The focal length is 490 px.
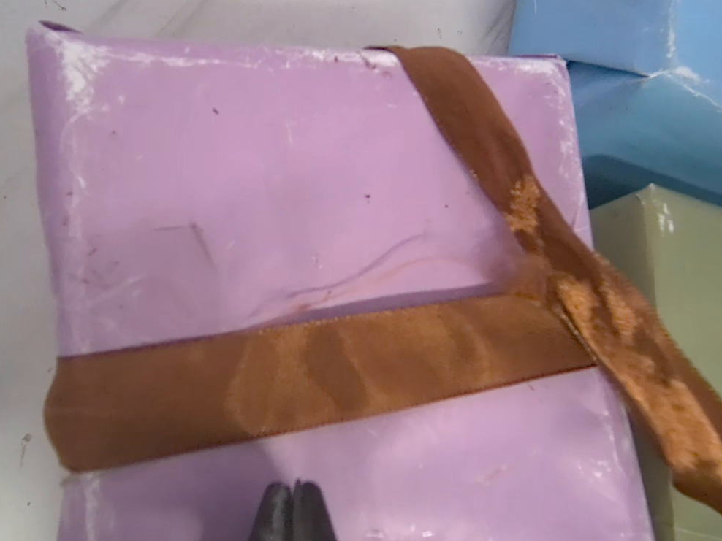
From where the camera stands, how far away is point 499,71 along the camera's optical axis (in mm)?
133

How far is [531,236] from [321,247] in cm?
5.5

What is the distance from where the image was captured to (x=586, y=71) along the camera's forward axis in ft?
0.610

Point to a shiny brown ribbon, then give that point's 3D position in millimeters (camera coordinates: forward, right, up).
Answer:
(331, 379), at (104, -7, -21)

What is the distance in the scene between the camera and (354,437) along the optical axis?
4.14 inches

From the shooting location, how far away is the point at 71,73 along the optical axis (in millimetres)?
89

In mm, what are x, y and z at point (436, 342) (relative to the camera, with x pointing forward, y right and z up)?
(115, 16, -15)

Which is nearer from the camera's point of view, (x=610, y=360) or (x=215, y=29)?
(x=610, y=360)

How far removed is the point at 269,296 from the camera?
10.2cm

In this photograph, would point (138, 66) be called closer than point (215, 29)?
Yes

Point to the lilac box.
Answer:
(254, 182)

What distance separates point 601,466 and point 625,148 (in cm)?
11.5

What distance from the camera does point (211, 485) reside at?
94 mm

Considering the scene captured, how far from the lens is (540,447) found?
0.407 ft

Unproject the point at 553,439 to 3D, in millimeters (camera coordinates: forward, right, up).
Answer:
(126, 44, -37)

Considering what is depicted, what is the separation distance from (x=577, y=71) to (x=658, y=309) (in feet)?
0.275

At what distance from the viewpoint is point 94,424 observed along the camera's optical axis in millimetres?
87

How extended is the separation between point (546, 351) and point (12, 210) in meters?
0.164

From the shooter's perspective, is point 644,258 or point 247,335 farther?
point 644,258
